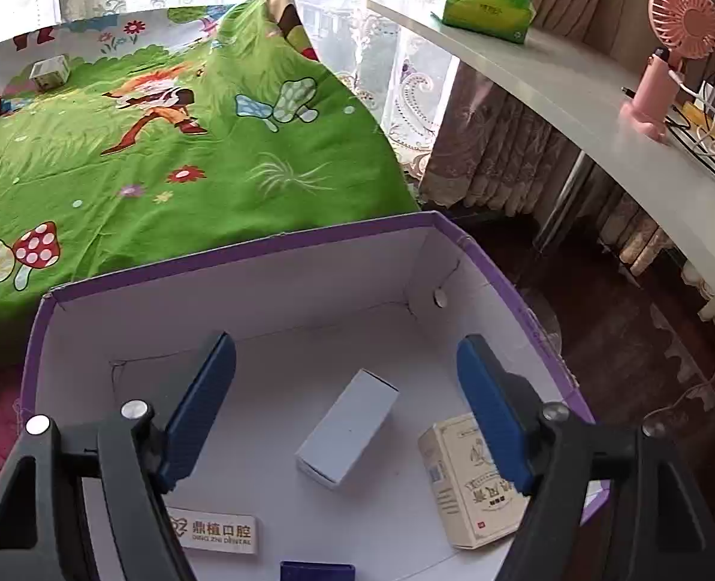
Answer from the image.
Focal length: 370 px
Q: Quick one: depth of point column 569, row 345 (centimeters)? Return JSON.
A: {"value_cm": 104.8}
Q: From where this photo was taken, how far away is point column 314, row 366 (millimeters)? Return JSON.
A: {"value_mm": 313}
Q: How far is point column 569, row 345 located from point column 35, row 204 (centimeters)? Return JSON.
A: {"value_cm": 130.1}
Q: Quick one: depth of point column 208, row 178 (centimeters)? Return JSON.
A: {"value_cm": 28.6}
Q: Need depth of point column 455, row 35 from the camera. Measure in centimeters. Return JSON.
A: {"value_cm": 37.2}
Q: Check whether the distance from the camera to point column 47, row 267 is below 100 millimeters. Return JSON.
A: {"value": false}
